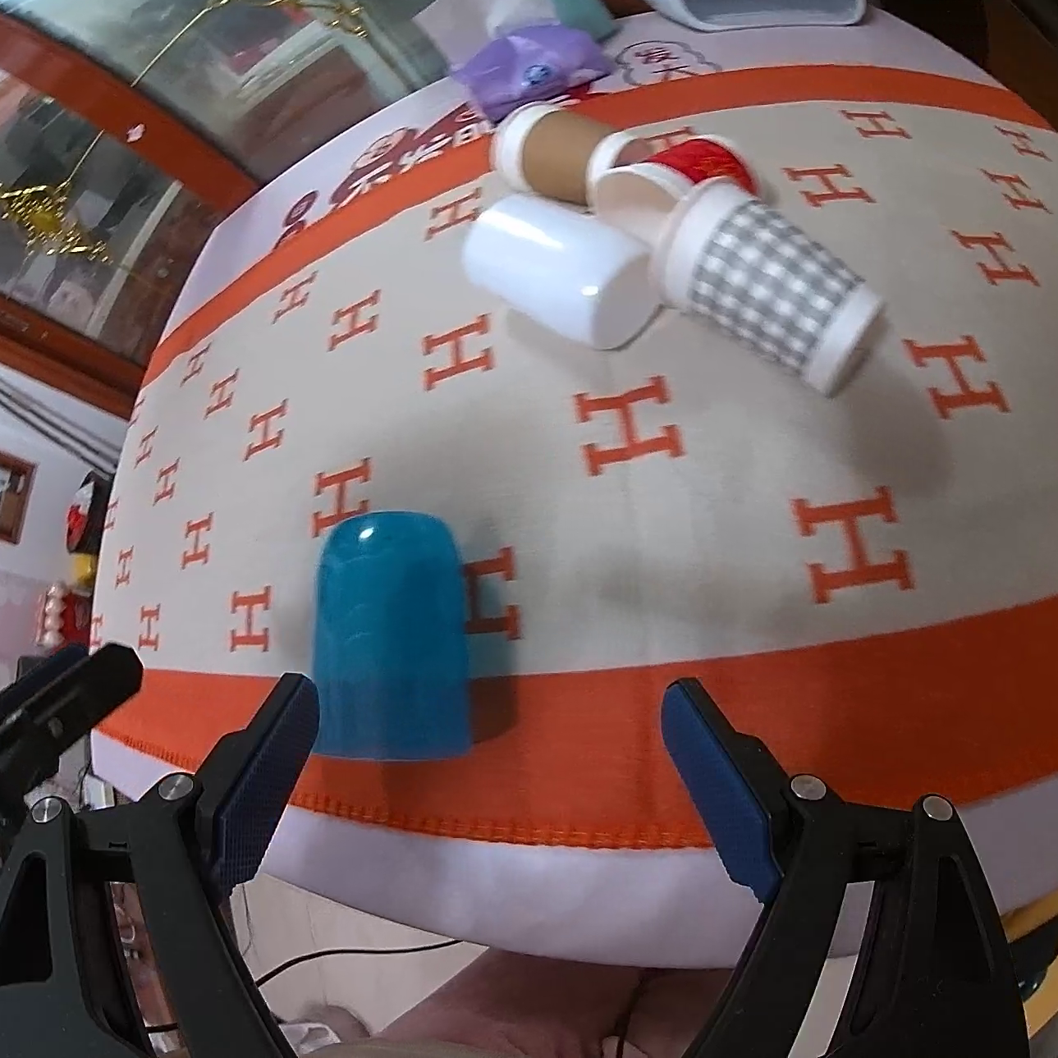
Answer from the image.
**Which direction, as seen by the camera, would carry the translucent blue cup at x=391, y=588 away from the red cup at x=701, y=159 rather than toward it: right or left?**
left

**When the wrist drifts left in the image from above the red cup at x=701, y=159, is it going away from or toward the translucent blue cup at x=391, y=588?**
toward

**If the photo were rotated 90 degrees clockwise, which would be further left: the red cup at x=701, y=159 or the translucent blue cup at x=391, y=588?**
the translucent blue cup

